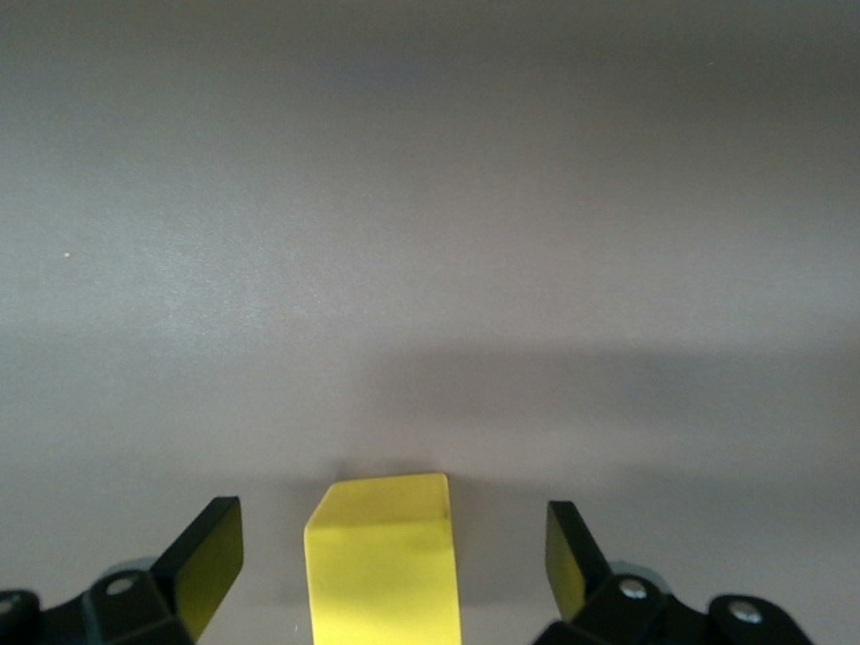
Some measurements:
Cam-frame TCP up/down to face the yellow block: down
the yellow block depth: 0.17 m
